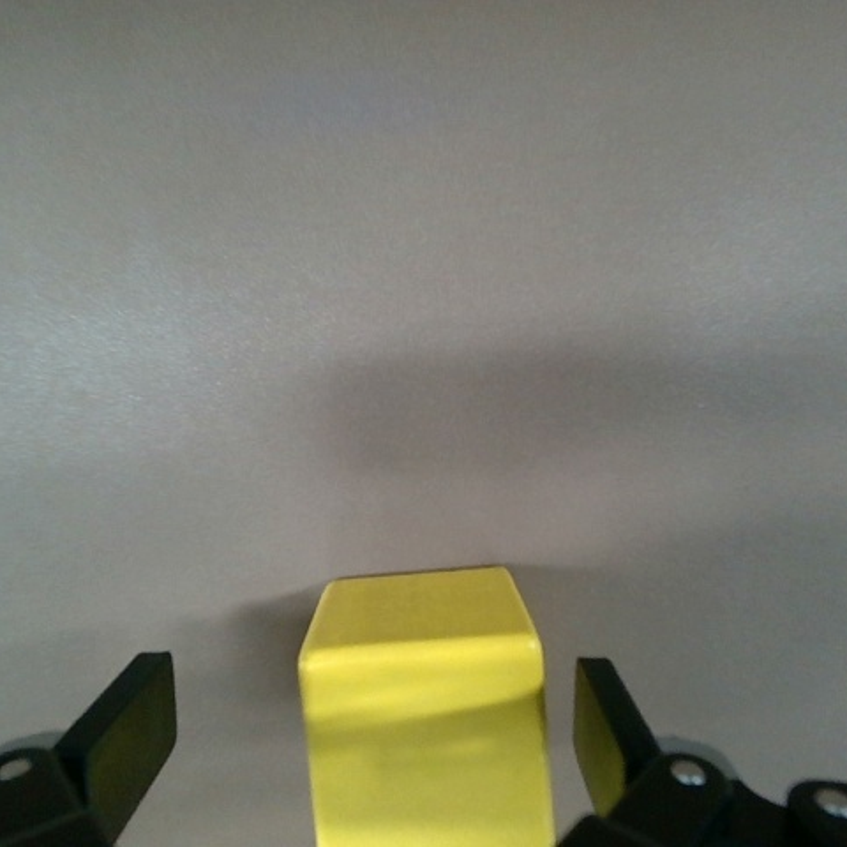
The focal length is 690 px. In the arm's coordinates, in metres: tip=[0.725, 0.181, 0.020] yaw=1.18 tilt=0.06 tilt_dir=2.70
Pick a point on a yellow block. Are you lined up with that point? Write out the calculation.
Yellow block: pixel (422, 708)
Spot straight below the gripper: (381, 674)
Gap right in the image ≈ 0.010 m
Gap up in the image ≈ 0.005 m, after correcting for the viewing angle (in raw pixels, the point is below the landing spot)
Image right, in the arm's axes = (cos(yaw), sin(yaw)) = (cos(1.18), sin(1.18)) = (0.381, 0.925)
Image up, in the arm's axes = (-sin(yaw), cos(yaw)) = (-0.925, 0.381)
Move = gap right × image right + gap up × image up = 0.010 × (0.381, 0.925) + 0.005 × (-0.925, 0.381) = (-0.001, 0.011) m
Target = tip + move = (0.725, 0.181) + (-0.001, 0.011) = (0.724, 0.192) m
Length of the move = √((-0.001)² + 0.011²) = 0.011 m
Lined up (within 0.02 m)? 0.011 < 0.02, so yes
